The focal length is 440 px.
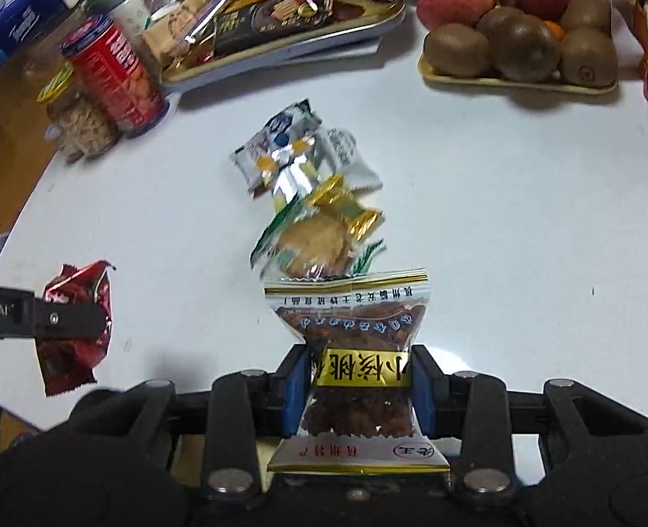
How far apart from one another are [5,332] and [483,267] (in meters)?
0.266

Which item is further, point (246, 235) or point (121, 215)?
point (121, 215)

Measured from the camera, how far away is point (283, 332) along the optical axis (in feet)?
0.972

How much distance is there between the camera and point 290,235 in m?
0.308

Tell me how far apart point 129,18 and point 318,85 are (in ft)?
0.887

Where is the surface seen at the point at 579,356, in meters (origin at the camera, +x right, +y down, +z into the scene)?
(0.147, 0.056, 0.219)

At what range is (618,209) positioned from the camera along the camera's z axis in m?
0.253

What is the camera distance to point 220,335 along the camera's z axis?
1.026ft

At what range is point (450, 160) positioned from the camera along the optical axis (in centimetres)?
32.5

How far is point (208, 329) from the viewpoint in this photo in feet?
1.046

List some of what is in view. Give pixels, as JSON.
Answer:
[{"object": "gold band", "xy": [362, 368]}]

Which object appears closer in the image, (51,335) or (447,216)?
(51,335)

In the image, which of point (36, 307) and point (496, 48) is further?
point (496, 48)

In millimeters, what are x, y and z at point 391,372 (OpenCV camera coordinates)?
(21, 35, 135)

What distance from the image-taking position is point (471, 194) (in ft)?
0.990

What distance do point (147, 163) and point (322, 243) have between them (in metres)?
0.289

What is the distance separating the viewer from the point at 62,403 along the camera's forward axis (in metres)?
0.332

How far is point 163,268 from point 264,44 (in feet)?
0.826
